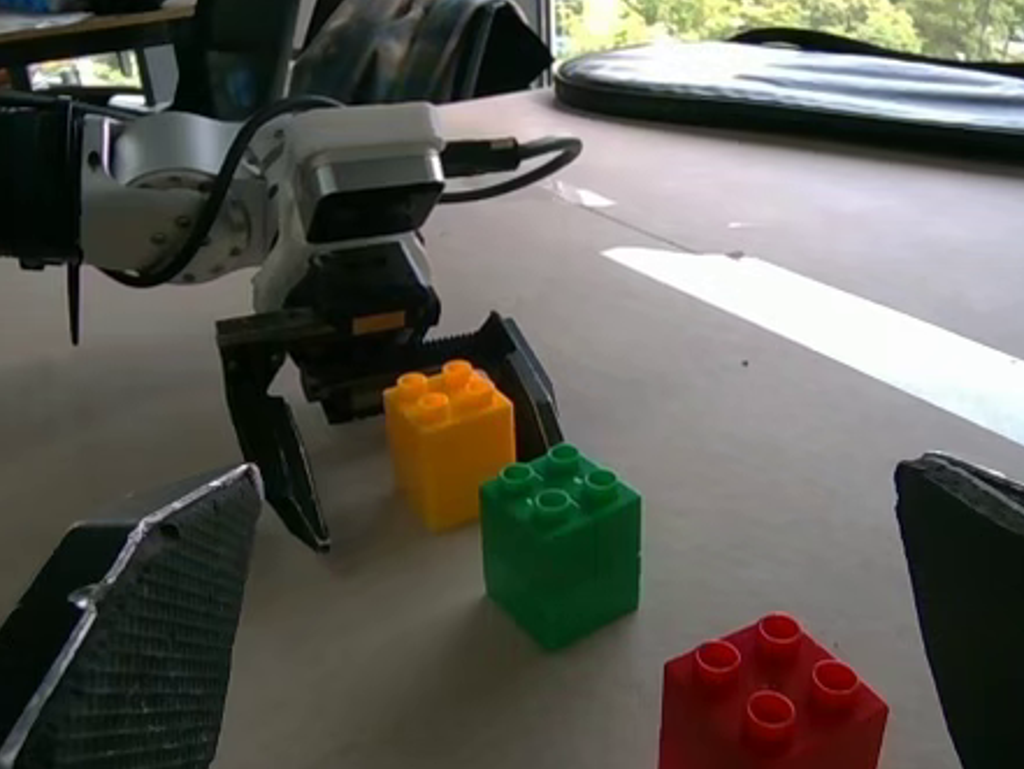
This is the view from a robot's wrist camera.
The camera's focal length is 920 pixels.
Switching this landscape shot to portrait by rotating it 90 degrees to the right, is the green cube at column 558, row 516 above or below the red cube at column 772, row 726?
[1] below
[2] above
Answer: 2
To bring the camera into contact with one of the yellow-orange cube at column 451, row 423 or the red cube at column 772, row 726, which needs more travel?
[1] the red cube
[2] the yellow-orange cube
Answer: 2
If this photo were mirrored left-to-right, would the green cube at column 558, row 516 then appear to the left of the red cube at column 772, row 726?
[1] no
[2] yes
Answer: 1
If a photographer sorted just the yellow-orange cube at column 451, row 423 and the red cube at column 772, row 726 into near and far layers, would the red cube at column 772, row 726 go in the foreground or the background?
[1] the background
[2] the foreground
Answer: 2
